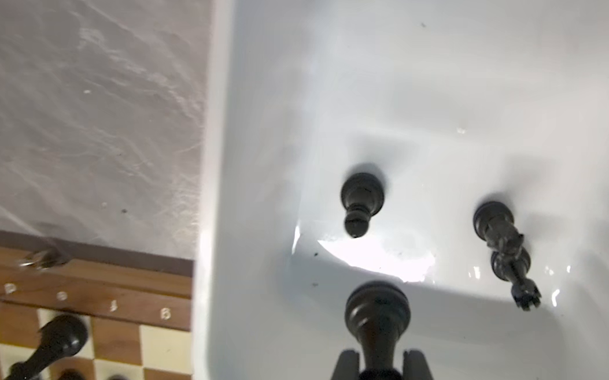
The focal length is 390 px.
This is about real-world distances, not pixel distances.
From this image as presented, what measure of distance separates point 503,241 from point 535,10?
8.6 centimetres

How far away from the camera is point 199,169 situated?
19.5 cm

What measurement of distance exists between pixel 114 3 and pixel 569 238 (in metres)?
0.221

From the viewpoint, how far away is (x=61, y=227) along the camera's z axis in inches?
8.89

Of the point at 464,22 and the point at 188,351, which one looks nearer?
the point at 464,22

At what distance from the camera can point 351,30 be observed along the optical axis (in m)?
0.152

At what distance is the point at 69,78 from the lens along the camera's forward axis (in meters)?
0.192

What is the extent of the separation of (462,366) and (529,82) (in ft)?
0.460

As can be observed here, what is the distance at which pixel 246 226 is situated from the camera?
5.86 inches

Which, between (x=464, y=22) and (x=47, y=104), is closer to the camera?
(x=464, y=22)

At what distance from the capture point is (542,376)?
182 millimetres

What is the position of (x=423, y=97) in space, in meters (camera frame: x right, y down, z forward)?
(0.050, -0.036, 0.155)

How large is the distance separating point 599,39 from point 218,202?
0.150 m

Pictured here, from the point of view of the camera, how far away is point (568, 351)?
17.1 centimetres

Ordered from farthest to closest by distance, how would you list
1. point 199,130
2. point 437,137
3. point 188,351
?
point 188,351 → point 199,130 → point 437,137

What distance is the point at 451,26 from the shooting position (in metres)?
0.141

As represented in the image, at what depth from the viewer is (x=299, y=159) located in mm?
181

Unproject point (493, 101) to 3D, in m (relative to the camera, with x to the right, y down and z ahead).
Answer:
(0.079, -0.035, 0.148)

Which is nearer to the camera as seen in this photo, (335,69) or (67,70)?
(335,69)

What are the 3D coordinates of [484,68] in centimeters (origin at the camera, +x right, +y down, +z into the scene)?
(7.3, -4.6, 14.4)

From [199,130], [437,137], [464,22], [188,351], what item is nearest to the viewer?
[464,22]

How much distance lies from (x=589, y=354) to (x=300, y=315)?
0.137 meters

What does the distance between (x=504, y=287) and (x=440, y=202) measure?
54mm
